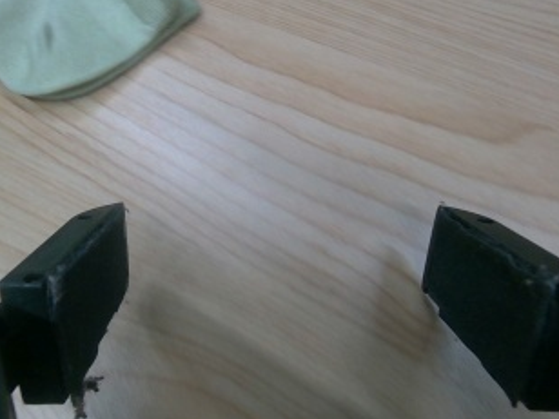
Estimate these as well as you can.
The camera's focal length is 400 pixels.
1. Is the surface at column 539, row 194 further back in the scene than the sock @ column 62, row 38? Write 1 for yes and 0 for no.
0
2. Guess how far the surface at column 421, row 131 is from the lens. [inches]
5 inches
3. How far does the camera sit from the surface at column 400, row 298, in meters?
0.11 meters
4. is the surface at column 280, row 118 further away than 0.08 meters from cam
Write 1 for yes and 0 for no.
1
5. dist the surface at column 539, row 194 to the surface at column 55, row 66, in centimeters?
17 centimeters
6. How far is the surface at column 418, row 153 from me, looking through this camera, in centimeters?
13 centimeters
